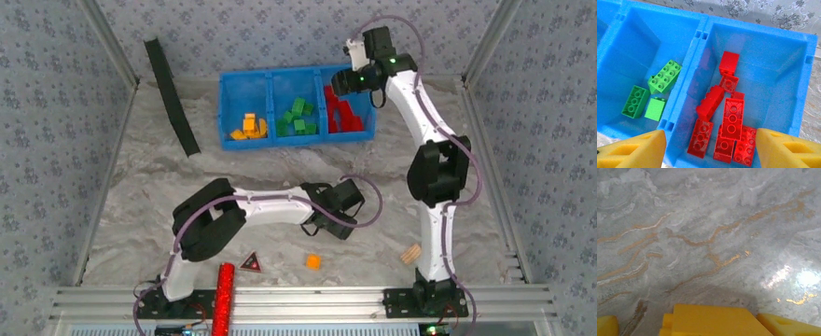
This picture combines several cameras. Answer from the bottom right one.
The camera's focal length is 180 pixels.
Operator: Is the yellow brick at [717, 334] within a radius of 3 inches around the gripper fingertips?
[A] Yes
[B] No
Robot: [A]
